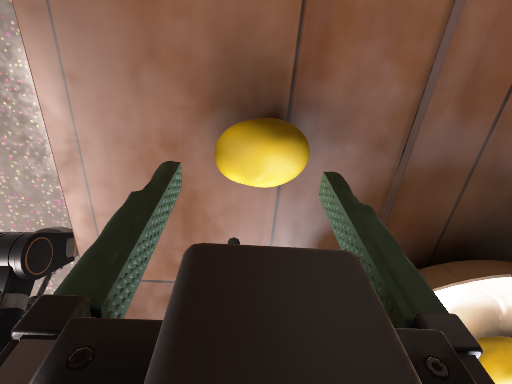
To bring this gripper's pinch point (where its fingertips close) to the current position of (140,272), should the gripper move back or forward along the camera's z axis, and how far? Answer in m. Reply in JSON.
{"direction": "back", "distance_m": 0.065}

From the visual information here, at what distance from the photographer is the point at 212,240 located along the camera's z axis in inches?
9.26

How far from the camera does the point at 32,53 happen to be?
0.169m

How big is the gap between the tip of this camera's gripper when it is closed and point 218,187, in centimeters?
5.1

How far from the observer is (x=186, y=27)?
0.538 feet

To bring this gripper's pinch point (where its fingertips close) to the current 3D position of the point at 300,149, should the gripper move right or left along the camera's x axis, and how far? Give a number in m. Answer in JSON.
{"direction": "right", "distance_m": 0.027}

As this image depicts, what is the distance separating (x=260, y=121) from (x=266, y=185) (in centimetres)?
4.1

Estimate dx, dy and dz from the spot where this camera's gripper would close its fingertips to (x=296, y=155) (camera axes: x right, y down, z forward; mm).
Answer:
(25, -13, -7)

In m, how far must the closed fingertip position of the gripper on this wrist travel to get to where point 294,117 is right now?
0.054

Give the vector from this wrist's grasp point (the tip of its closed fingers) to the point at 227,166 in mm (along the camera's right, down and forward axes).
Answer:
(-15, -8, 2)

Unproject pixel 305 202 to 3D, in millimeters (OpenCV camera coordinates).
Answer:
(38, 8, 220)

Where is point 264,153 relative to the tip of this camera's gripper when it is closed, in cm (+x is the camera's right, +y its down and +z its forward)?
(0.7, -1.4, -1.2)

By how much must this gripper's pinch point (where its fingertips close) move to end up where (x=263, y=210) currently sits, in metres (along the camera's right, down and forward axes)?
(0.008, 0.022, 0.054)

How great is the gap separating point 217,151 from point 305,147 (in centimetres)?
5.2

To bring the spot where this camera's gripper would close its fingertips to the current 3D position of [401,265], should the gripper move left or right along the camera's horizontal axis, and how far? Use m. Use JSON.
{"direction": "right", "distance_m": 0.052}

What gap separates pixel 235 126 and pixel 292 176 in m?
0.045

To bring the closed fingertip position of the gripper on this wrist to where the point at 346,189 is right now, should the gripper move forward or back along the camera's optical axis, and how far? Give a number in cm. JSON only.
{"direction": "back", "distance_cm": 2.1}

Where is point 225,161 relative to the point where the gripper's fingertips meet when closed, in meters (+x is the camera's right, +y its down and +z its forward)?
(-0.016, -0.011, 0.000)

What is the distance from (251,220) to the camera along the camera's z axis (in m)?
0.227

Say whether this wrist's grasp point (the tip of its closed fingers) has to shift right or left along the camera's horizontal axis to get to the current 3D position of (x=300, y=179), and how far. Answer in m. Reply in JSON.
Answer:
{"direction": "right", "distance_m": 0.035}
